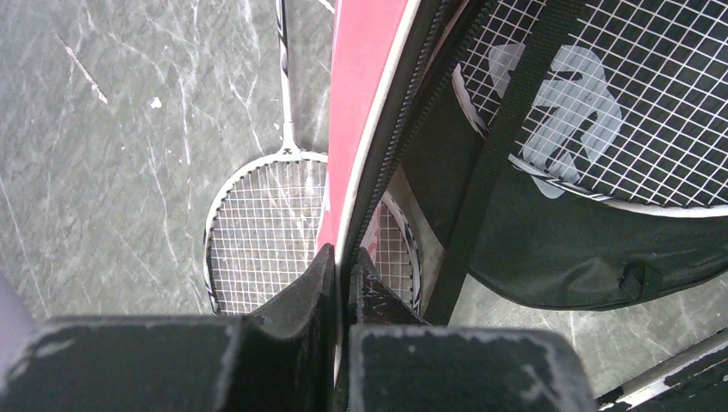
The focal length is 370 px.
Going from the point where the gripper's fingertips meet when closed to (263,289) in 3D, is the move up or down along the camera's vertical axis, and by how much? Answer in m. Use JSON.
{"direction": "down", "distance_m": 0.058}

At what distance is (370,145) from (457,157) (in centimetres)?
17.5

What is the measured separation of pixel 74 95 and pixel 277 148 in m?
0.252

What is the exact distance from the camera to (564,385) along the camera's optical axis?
0.101 feet

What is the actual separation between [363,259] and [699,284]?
23.5 cm

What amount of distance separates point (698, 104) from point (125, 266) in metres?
0.503

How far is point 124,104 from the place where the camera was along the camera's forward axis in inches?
14.58

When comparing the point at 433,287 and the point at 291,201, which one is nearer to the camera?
the point at 433,287

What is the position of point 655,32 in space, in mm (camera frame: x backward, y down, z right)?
(-226, -109, 180)

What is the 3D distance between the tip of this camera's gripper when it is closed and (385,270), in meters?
0.153

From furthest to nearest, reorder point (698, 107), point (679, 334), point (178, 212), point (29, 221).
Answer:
1. point (29, 221)
2. point (178, 212)
3. point (679, 334)
4. point (698, 107)

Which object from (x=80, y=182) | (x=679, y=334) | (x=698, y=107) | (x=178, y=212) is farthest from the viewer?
(x=80, y=182)

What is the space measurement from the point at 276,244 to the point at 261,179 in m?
0.059

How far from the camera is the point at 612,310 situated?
258 millimetres

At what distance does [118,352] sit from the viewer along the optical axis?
0.106 feet

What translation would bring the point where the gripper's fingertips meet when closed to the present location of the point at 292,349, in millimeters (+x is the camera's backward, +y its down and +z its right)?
(107, -1, -2)

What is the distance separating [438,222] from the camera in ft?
0.891

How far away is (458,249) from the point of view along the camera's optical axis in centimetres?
26.6

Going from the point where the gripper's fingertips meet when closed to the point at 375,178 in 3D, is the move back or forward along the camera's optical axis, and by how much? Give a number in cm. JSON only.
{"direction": "back", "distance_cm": 3.9}

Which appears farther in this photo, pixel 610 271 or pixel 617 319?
pixel 617 319

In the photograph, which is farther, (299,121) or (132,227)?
(132,227)

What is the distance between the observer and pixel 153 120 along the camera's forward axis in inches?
14.23

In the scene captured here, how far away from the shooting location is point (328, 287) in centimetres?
9.8

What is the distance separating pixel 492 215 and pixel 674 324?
140 millimetres

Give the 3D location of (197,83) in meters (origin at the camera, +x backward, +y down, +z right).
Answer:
(-0.341, -0.116, -0.153)

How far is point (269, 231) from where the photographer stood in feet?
1.094

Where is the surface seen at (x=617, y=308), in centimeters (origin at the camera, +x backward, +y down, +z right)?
(-24.3, 6.6, 16.9)
